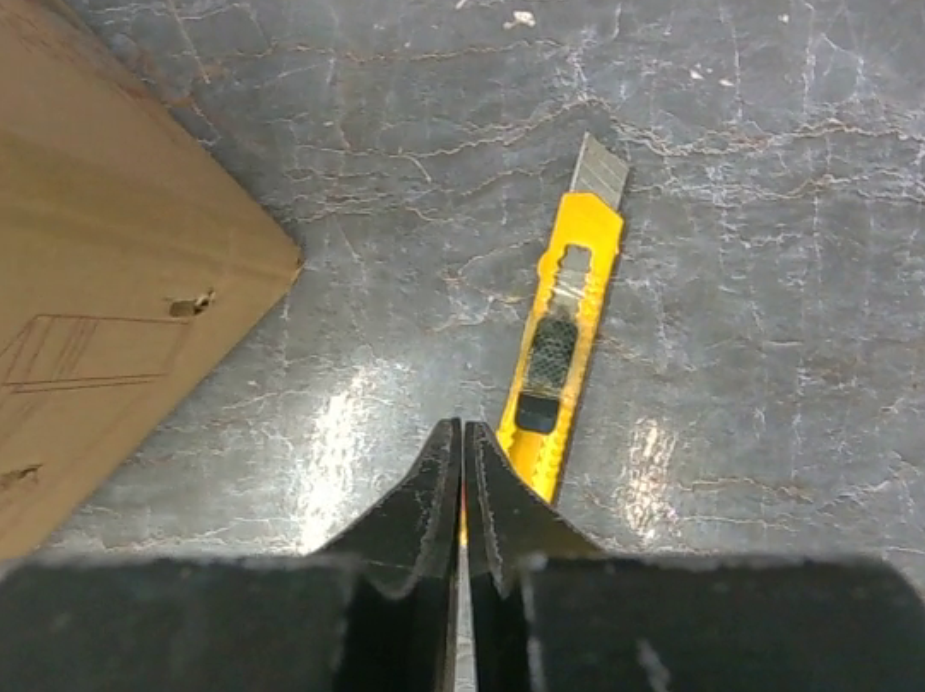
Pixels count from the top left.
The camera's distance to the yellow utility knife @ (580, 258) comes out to 23.3cm.
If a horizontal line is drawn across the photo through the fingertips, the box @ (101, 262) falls above it.
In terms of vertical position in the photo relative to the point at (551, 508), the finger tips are further up.
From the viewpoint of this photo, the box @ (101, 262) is 14.0cm away.
